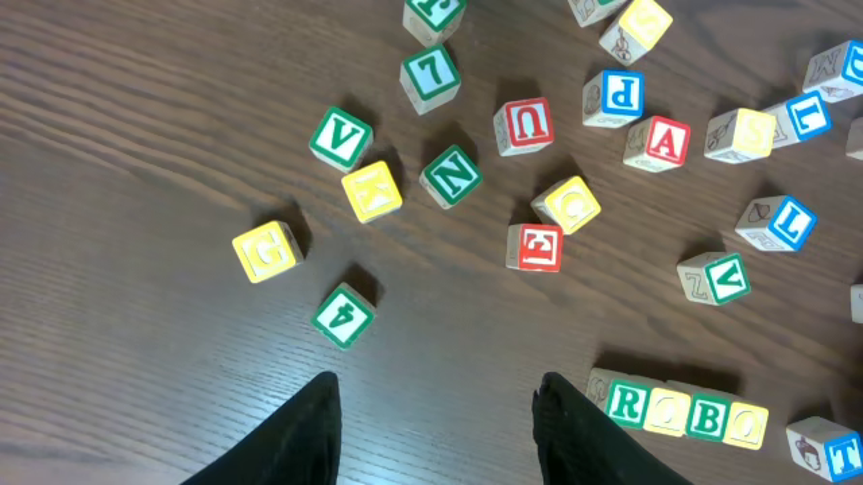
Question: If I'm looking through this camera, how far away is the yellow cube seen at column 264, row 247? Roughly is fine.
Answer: 267 millimetres

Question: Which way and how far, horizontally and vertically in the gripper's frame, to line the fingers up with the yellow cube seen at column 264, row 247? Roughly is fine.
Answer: left: 103 millimetres and down: 48 millimetres

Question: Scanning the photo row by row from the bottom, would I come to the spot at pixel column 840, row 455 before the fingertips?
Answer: yes

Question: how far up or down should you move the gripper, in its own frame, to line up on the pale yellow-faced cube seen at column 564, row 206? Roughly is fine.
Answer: down: 34 millimetres

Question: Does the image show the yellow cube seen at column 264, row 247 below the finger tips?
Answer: no

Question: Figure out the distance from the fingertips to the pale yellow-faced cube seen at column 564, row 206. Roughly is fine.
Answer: 221 millimetres

